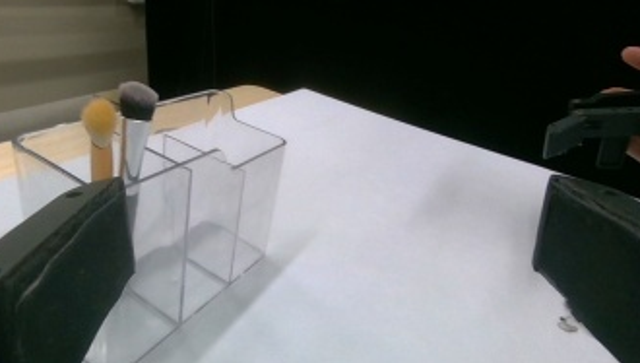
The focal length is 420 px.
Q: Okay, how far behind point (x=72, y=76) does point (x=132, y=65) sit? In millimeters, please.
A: 233
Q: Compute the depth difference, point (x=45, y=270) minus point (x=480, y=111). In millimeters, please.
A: -1130
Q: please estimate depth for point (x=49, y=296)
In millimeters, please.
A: 59
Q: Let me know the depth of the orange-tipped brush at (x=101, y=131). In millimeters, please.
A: 114
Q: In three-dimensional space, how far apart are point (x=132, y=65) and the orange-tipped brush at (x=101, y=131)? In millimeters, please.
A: 1839
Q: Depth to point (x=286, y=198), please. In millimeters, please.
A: 360
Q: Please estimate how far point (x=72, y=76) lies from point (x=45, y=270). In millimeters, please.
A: 1734
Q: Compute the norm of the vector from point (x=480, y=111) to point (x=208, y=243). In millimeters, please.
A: 1119
